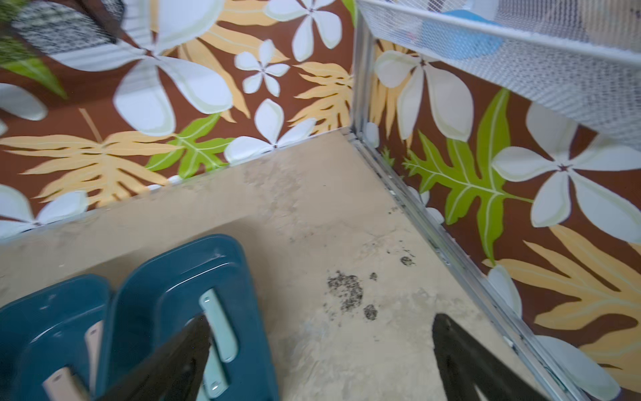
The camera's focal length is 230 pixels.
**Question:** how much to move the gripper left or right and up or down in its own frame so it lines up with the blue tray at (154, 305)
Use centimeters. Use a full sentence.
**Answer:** The alignment correction needed for the blue tray at (154, 305) in gripper coordinates is 23.7 centimeters to the left and 18.2 centimeters down.

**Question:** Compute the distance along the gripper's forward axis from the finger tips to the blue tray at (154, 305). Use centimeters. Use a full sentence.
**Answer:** Only counting the approach direction, the blue tray at (154, 305) is forward of the fingertip plane by 16.1 centimeters.

